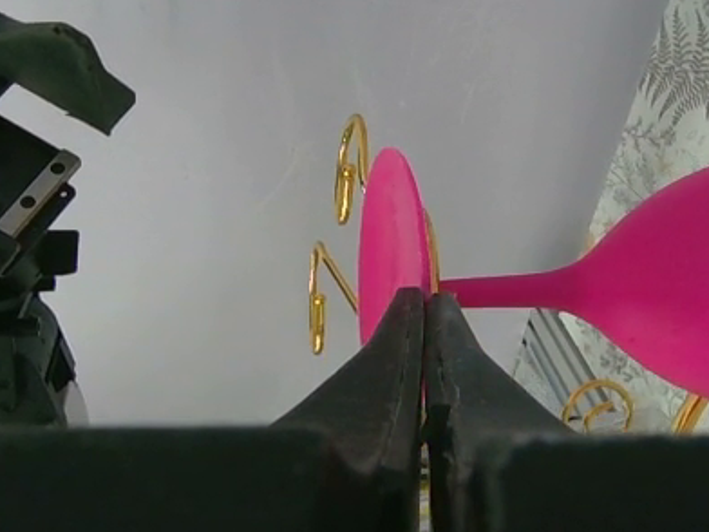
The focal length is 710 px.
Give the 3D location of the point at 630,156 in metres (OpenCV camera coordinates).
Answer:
(0.268, -0.106, 0.658)

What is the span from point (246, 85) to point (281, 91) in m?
0.031

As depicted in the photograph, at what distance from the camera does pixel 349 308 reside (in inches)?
32.40

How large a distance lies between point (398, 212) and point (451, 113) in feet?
1.798

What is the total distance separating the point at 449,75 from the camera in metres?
0.666

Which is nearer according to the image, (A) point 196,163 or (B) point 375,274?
(B) point 375,274

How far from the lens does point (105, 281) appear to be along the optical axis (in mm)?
750

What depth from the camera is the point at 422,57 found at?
65.2 centimetres

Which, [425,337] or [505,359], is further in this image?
[505,359]

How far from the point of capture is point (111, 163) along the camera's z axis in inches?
26.45

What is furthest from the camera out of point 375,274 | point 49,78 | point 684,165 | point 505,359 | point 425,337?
point 505,359

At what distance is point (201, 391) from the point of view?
865mm

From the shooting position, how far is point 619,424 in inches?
26.91

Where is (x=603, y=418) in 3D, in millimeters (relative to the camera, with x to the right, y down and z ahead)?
(255, 156, 714)

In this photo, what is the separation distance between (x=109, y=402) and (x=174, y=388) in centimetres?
7.3

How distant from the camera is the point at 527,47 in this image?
65.9cm

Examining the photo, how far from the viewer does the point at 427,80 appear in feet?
2.188

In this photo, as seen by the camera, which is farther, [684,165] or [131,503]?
[684,165]

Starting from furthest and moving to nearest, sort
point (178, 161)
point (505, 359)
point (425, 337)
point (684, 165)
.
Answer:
1. point (505, 359)
2. point (178, 161)
3. point (684, 165)
4. point (425, 337)

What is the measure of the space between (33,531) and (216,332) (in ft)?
2.608

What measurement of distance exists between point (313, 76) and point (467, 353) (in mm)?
581

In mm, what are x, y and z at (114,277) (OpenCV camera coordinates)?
(-241, 10, 749)

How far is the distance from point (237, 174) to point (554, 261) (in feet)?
1.262
